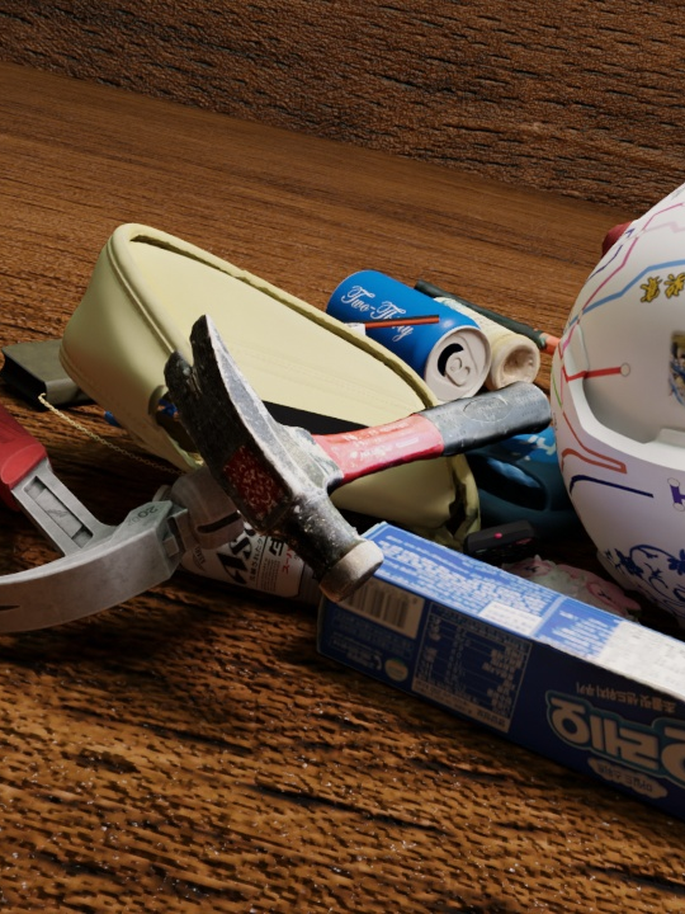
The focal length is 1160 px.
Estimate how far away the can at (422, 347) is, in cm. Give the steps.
Edge pixels: (345, 278), (483, 385)
True span across the view ≈ 14.7 cm
Span in the image = √((483 - 345)² + (385 - 278)²) = 175 px
Depth = focal length · true span / span in the image = 1160 · 14.7 / 175 = 97.4 cm
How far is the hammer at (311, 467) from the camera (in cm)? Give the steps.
Edge pixels: (320, 587), (543, 393)
True span across the view ≈ 15.7 cm
Span in the image = √((543 - 320)² + (587 - 393)²) = 296 px
Depth = focal length · true span / span in the image = 1160 · 15.7 / 296 = 61.5 cm
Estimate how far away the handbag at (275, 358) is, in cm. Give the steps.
Edge pixels: (68, 321), (478, 527)
True span across the view ≈ 26.2 cm
Span in the image = √((478 - 68)² + (527 - 321)²) = 459 px
Depth = focal length · true span / span in the image = 1160 · 26.2 / 459 = 66.2 cm
